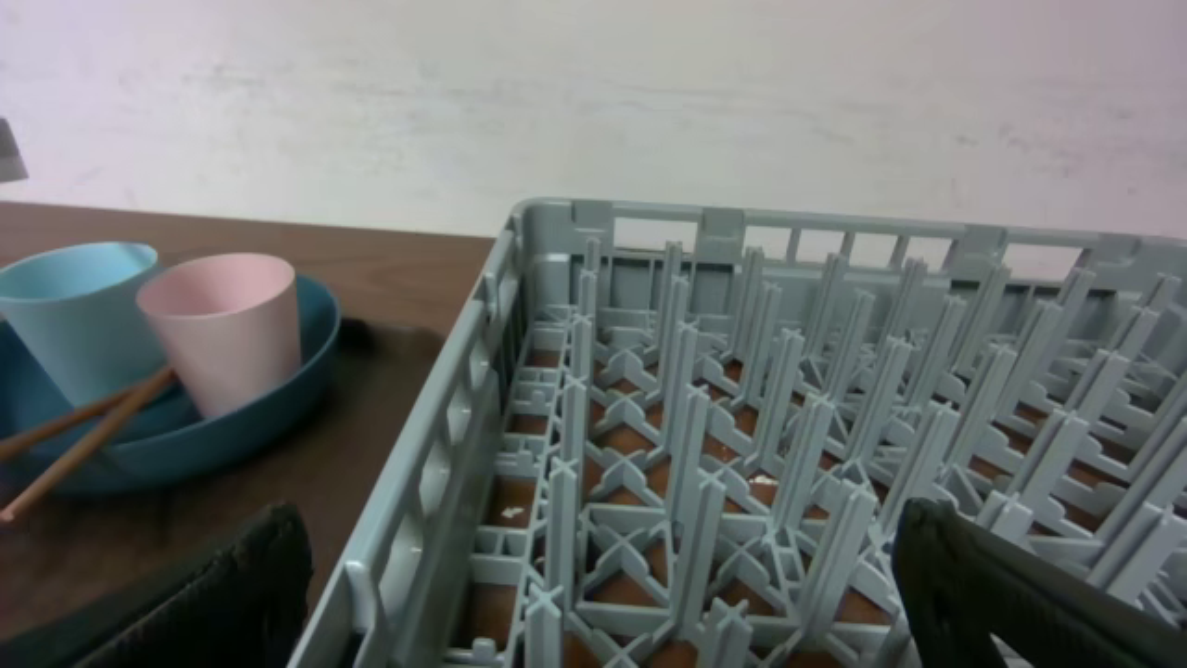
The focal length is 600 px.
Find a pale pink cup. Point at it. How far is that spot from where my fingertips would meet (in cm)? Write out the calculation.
Where the fingertips would meet: pixel (586, 552), depth ≈ 9.5 cm
Pale pink cup: pixel (242, 321), depth ≈ 30.6 cm
Ahead = object depth − fingertip depth = 30.6 − 9.5 = 21.1 cm
Right of the fingertips ≈ -17.7 cm
Down from the fingertips ≈ -3.9 cm
Total distance = √(ahead² + right² + down²) = √(21.1² + (-17.7)² + (-3.9)²) = 27.8 cm
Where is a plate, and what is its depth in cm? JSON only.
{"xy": [171, 446], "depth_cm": 28.3}
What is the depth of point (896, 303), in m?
0.431
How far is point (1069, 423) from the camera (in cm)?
31.0
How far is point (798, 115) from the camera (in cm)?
54.2
